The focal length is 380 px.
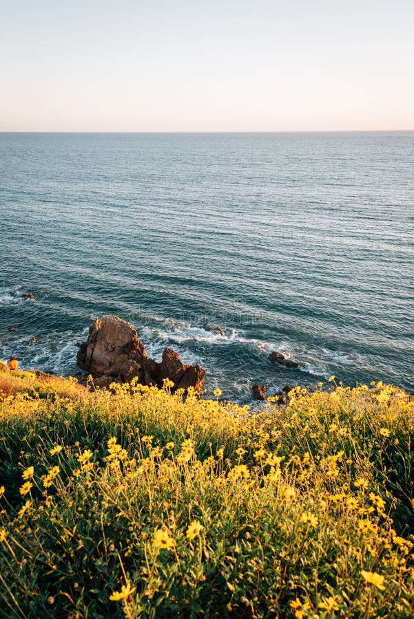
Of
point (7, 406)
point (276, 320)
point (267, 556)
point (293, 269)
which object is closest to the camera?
point (267, 556)

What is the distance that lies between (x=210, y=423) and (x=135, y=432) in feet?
5.79

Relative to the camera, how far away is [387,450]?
808cm

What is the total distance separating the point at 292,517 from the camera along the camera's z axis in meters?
5.04

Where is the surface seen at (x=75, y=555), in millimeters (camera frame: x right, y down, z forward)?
(-1603, 3001, 4660)

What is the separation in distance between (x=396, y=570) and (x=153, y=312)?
3440 cm

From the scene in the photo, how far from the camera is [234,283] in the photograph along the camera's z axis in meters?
42.8

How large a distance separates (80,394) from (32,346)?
66.5ft

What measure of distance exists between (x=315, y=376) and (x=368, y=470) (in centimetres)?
2305

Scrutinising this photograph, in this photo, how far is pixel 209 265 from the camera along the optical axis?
47.5m

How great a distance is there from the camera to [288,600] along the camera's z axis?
4.12 meters

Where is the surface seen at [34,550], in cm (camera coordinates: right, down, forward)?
(-211, 295, 467)

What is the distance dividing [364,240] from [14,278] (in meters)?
46.2

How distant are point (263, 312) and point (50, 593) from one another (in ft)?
113

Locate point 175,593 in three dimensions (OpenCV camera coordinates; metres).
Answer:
(-0.32, 2.91, 3.91)

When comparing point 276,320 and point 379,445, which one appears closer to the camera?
point 379,445

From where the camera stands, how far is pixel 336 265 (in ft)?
154

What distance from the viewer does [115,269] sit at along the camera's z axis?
46500 millimetres

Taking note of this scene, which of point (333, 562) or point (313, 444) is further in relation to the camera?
point (313, 444)

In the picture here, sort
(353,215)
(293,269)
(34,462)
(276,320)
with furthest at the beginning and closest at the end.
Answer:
(353,215) > (293,269) > (276,320) > (34,462)

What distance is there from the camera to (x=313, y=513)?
5203 millimetres

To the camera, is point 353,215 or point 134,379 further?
point 353,215

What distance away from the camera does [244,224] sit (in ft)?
205
